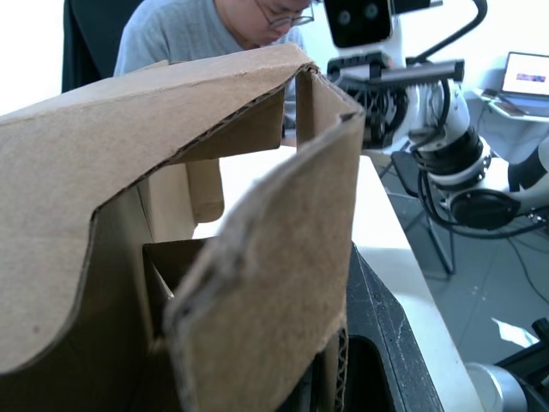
Question: Camera-to-pixel (371, 64) range in cm?
Answer: ~21.4 cm.

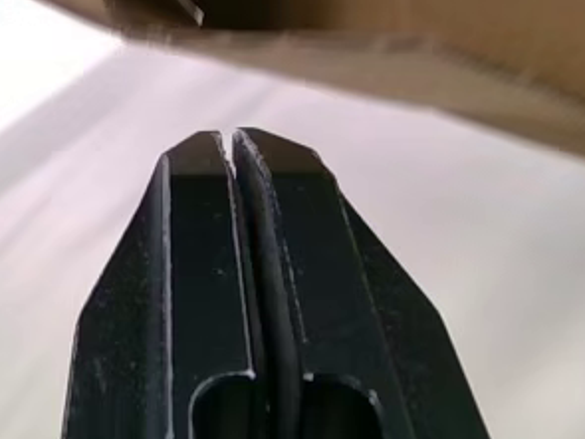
Question: Camera-to-pixel (302, 370) range in cm?
Answer: ~6.3 cm.

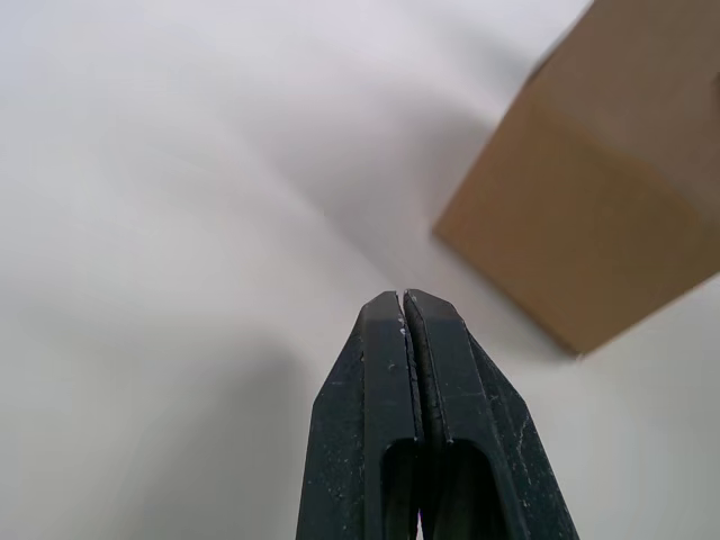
Question: Camera-to-pixel (613, 133) range in cm?
Answer: ~9.5 cm.

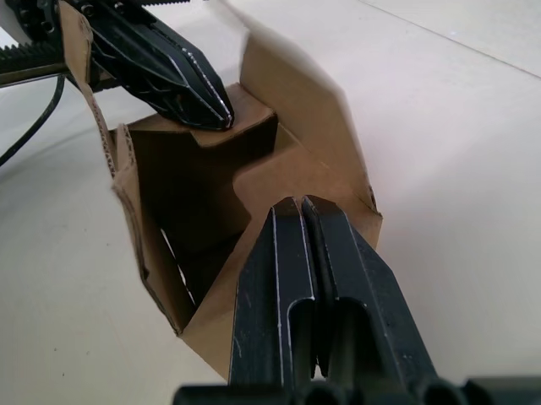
Question: Camera-to-pixel (217, 111) range in cm?
Answer: ~12.3 cm.

